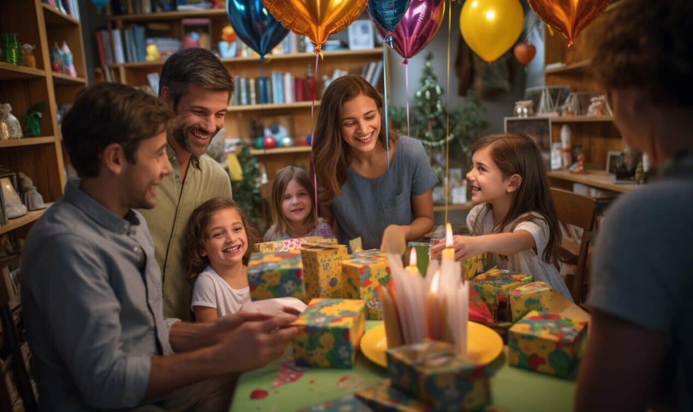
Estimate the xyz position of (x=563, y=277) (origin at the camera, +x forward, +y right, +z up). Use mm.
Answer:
(3395, 1436, -473)

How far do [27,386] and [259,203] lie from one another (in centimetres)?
352

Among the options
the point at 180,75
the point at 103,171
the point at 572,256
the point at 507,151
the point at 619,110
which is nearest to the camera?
the point at 619,110

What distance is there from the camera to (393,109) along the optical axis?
194 inches

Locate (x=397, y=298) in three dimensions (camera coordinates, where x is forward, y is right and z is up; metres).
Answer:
(1.05, 0.10, -0.19)

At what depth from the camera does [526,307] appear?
127cm

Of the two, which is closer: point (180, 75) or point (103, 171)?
point (103, 171)

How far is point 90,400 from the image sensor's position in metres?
1.05

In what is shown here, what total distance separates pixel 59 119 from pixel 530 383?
11.5ft

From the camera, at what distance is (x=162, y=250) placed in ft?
5.74

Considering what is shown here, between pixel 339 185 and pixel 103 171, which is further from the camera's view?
pixel 339 185

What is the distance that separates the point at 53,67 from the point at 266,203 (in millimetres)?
1978

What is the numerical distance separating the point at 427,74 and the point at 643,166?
2.25 metres

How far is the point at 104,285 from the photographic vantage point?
3.53ft

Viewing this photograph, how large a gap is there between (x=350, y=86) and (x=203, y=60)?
655 millimetres

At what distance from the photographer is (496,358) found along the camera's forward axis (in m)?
1.10

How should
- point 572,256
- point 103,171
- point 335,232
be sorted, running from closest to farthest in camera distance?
point 103,171 < point 335,232 < point 572,256

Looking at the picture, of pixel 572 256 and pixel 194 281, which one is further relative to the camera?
pixel 572 256

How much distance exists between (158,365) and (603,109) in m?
3.60

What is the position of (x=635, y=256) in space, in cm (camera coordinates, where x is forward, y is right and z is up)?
(73, 41, -7)

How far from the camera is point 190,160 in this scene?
72.9 inches

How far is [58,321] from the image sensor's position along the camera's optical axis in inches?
40.8

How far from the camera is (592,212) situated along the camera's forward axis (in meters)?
2.04
